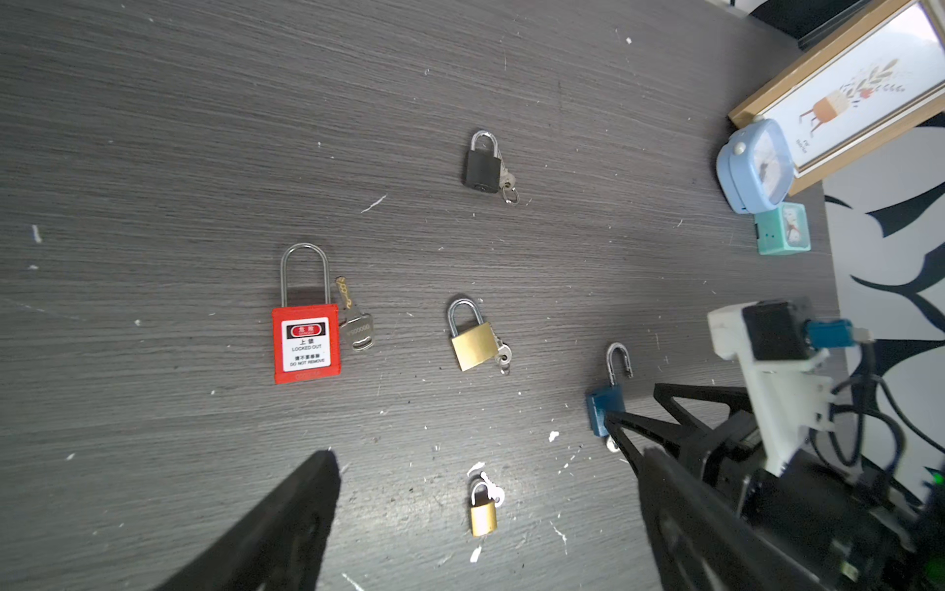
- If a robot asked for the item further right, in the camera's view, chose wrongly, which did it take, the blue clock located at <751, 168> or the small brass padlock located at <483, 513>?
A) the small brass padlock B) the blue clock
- A
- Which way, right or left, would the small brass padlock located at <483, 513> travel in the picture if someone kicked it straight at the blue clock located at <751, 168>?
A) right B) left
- A
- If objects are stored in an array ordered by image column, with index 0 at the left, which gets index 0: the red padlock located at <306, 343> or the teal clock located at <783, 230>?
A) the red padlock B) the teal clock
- A
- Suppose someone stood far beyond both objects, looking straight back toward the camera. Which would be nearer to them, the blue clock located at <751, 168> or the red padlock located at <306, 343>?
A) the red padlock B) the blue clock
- B
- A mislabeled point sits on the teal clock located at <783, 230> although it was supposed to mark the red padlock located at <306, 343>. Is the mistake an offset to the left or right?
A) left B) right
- B
